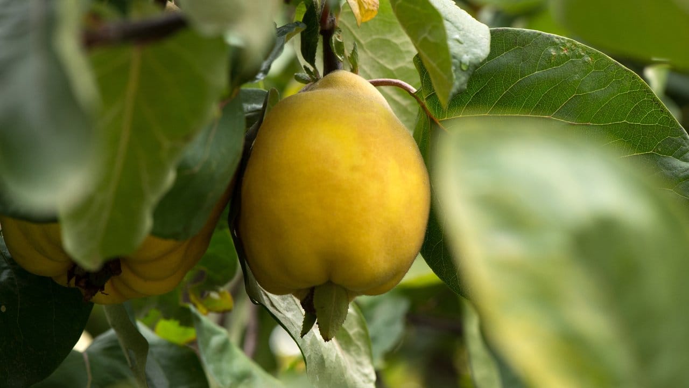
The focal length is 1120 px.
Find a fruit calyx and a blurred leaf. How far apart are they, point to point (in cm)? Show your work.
Fruit calyx: pixel (325, 309), depth ~ 48.2 cm
Blurred leaf: pixel (140, 138), depth ~ 37.6 cm
Gap across the image ~ 9.1 cm
Depth gap = 48.2 - 37.6 = 10.6 cm
Straight-line distance = sqrt(gap across the image**2 + depth gap**2) = sqrt(9.1**2 + 10.6**2) = 14.0 cm
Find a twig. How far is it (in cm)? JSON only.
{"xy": [135, 30], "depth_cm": 36.1}
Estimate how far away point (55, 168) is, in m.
0.331
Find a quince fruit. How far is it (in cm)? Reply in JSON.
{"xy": [332, 193], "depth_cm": 43.9}
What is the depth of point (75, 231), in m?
0.370
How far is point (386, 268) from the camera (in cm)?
45.8
